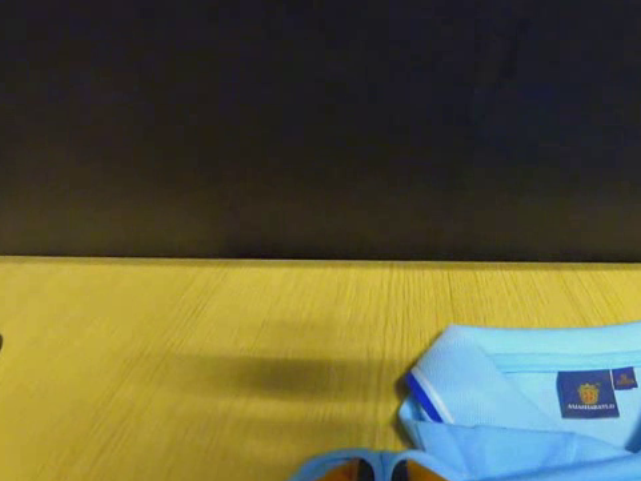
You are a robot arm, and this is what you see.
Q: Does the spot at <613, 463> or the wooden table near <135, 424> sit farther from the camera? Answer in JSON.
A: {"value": "wooden table near <135, 424>"}
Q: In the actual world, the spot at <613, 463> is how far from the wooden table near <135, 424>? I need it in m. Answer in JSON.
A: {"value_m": 0.212}
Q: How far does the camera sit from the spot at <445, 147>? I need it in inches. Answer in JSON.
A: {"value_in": 7.8}
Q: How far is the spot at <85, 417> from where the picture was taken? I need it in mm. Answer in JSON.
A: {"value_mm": 181}
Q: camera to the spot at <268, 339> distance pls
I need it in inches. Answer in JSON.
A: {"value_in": 8.6}
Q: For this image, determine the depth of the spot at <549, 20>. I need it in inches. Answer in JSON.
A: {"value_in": 5.4}
